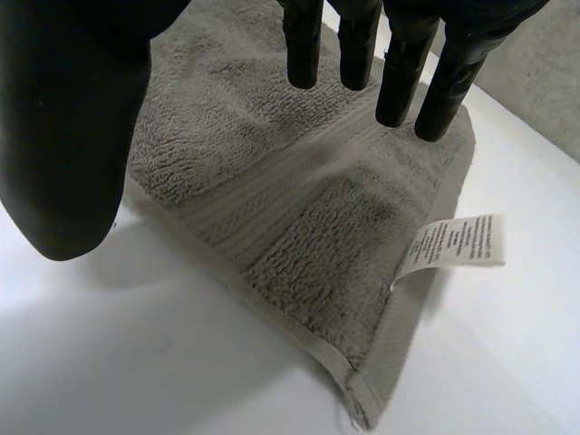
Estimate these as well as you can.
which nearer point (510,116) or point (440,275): point (440,275)
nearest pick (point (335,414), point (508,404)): point (335,414)
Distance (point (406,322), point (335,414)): 0.06 m
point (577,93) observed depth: 0.53 m
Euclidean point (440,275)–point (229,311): 0.12 m
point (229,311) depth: 0.13 m
